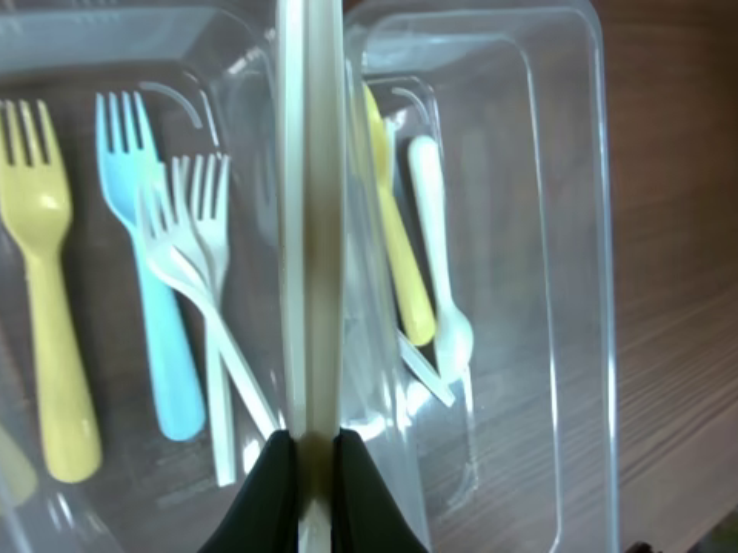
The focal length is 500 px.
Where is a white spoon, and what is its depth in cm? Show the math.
Location: (452, 337)
Endpoints: (425, 135), (459, 378)
Span in the image = √((459 - 425)² + (378 - 135)²) = 245 px
Physical span ≈ 15.9 cm
Distance from the camera = focal length × physical span / span in the image = 500 × 15.9 / 245 = 32.4 cm
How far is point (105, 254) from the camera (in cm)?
22.2
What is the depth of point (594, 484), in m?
0.43
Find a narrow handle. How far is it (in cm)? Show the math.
Location: (66, 417)
Endpoints: (40, 256), (77, 481)
Span in the image = √((77 - 40)² + (481 - 256)²) = 228 px
Physical span ≈ 10.2 cm
Distance from the camera = focal length × physical span / span in the image = 500 × 10.2 / 228 = 22.4 cm
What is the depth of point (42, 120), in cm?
20.0
